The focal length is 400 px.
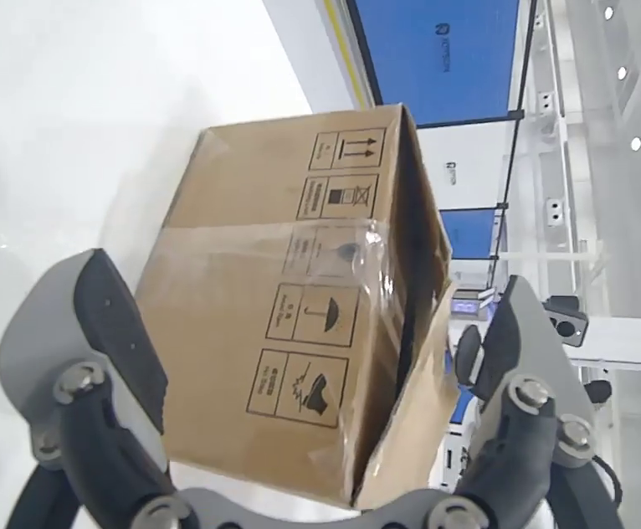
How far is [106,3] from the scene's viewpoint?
0.232m

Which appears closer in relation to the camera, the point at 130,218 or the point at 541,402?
the point at 541,402

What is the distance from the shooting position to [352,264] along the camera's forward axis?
0.219 metres

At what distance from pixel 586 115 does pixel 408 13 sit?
5.672 metres

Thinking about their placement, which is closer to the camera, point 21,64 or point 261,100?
point 21,64

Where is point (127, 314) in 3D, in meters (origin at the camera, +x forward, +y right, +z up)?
(0.105, -0.052, -0.013)

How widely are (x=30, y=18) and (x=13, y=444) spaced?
8.43 inches

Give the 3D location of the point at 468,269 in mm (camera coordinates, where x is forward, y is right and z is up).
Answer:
(4909, 1799, -69)

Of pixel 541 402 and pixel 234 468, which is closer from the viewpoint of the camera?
pixel 541 402

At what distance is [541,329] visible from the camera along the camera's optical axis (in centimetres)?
9.9

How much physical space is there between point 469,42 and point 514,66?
0.357m

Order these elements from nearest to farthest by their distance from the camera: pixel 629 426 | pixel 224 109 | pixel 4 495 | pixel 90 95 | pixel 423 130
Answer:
1. pixel 4 495
2. pixel 90 95
3. pixel 224 109
4. pixel 423 130
5. pixel 629 426

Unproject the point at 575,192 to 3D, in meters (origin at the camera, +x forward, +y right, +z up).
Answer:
(6.435, 4.107, 1.152)

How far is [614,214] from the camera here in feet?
20.430

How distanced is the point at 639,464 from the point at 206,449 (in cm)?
747.0

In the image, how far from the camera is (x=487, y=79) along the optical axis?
105.58 inches

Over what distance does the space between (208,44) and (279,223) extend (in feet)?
0.631

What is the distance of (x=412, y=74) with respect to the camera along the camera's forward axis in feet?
9.025

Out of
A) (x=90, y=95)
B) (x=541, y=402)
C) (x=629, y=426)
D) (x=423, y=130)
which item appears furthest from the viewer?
(x=629, y=426)

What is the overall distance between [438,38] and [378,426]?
2.802m

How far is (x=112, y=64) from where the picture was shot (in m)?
0.239

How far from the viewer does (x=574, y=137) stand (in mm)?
6535

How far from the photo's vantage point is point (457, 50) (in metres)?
2.532
